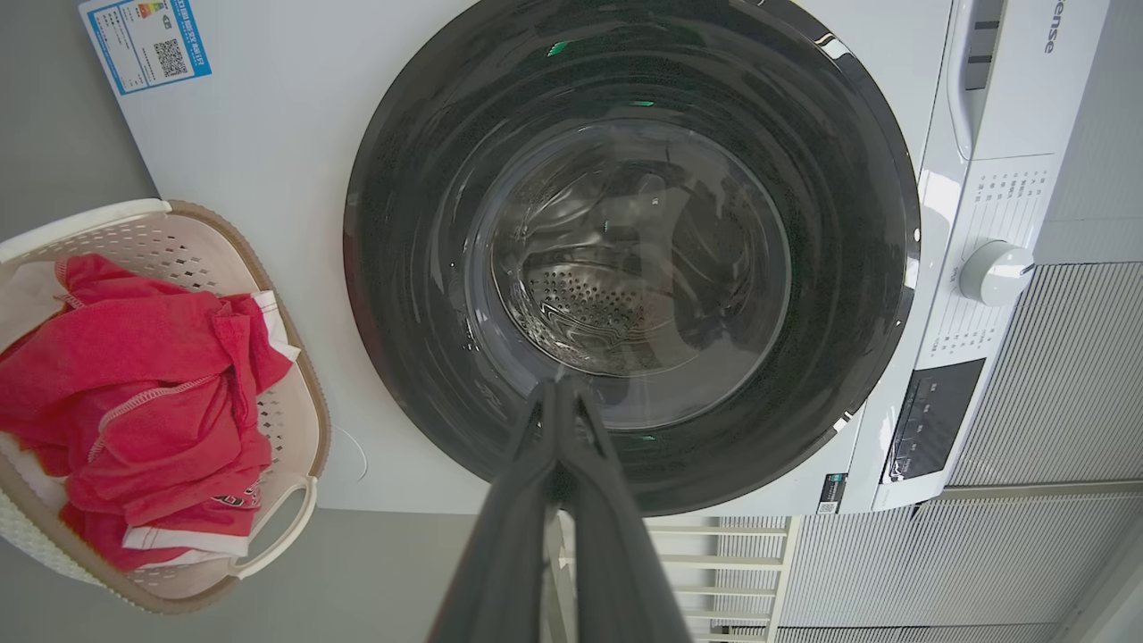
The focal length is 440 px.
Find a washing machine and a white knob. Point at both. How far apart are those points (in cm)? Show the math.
Washing machine: at (680, 202), depth ≈ 36.5 cm
White knob: at (997, 266), depth ≈ 33.2 cm
Difference across the image ≈ 25.1 cm
Depth difference = 36.5 - 33.2 = 3.3 cm
Total distance = √(difference across the image² + depth difference²) = √(25.1² + 3.3²) = 25.3 cm
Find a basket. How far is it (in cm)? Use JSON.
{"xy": [172, 242], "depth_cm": 33.2}
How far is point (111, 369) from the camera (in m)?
0.26
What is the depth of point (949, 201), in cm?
31.5
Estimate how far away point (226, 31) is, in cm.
31.8
